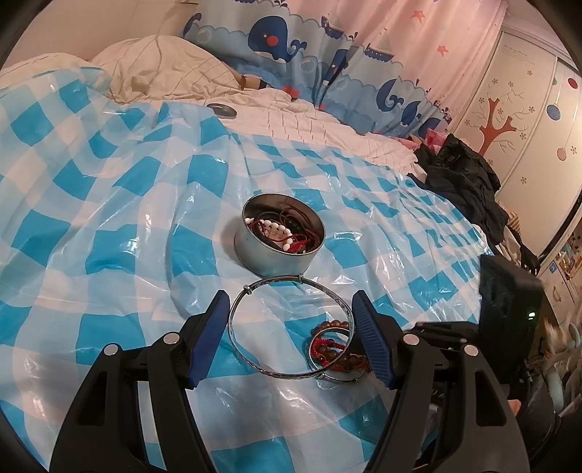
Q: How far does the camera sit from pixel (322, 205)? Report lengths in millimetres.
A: around 378 millimetres
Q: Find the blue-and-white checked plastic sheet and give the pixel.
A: (108, 218)
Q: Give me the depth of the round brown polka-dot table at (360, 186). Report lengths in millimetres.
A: This photo doesn't show any round brown polka-dot table.
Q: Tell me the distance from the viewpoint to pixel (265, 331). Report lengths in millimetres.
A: around 188 millimetres
